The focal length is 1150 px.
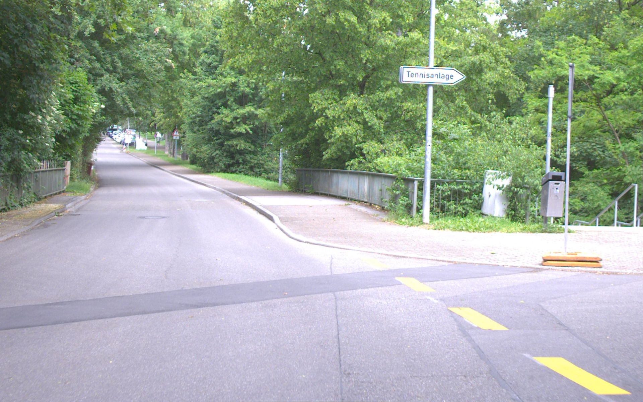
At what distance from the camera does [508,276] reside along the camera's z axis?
15704 millimetres

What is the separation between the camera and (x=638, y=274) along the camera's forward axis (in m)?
16.2

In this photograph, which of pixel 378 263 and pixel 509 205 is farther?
pixel 509 205

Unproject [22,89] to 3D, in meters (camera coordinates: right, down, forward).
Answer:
(-7.40, -2.67, 28.64)

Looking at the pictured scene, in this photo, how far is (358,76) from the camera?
1595 inches

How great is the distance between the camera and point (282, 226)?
25.1 metres

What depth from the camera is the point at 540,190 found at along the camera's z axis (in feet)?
79.8

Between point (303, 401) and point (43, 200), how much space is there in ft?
88.1

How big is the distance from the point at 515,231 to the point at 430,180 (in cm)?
524

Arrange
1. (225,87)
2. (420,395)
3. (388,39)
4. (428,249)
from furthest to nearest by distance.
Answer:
(225,87), (388,39), (428,249), (420,395)

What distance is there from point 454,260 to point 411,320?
6651mm

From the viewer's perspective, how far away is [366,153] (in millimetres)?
40141

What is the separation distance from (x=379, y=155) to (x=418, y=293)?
82.4ft

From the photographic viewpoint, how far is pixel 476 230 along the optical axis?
72.7ft

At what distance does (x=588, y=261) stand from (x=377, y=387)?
31.8ft

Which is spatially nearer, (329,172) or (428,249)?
(428,249)

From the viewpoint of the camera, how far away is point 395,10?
4010cm

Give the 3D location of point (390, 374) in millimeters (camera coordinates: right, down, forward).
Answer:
(525, 1303, 8505)

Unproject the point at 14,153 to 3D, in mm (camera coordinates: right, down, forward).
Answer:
(-7470, -1062, 28126)

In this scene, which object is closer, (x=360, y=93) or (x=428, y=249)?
(x=428, y=249)

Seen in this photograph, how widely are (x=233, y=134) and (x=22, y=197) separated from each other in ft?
160

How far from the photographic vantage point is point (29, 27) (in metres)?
27.7

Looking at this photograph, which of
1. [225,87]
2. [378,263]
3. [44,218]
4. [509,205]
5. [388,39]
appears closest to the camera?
[378,263]
